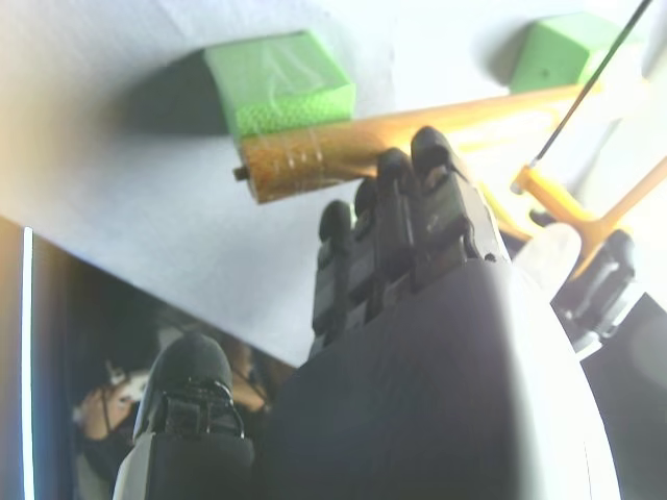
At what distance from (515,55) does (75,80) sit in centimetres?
24.8

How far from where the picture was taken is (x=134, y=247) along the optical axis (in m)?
0.230

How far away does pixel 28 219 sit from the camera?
18.4 centimetres

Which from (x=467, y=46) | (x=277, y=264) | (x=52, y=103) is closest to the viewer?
(x=52, y=103)

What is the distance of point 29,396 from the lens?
30.7 centimetres

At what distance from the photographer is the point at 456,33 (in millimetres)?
197

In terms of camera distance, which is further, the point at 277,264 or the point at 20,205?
the point at 277,264

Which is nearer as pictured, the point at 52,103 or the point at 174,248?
the point at 52,103

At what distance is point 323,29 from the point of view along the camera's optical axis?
16.7 cm

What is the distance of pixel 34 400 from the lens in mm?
310

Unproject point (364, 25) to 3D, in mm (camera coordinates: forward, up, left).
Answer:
(173, 122, -4)

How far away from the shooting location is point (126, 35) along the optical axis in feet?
0.459

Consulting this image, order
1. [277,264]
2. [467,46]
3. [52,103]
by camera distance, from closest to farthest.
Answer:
[52,103] < [467,46] < [277,264]

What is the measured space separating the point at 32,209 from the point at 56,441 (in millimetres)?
259

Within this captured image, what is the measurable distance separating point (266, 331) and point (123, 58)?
304 mm

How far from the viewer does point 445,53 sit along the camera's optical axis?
0.204 m

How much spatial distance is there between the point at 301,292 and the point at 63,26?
0.268 m

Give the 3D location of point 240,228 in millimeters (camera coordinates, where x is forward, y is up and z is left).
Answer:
(257, 28, 87)

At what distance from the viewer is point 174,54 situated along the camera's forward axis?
0.152 m

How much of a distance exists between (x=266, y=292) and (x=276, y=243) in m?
0.071

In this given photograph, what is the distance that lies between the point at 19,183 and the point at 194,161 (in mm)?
84

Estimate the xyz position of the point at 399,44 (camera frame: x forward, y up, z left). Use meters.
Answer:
(0.188, 0.122, -0.024)
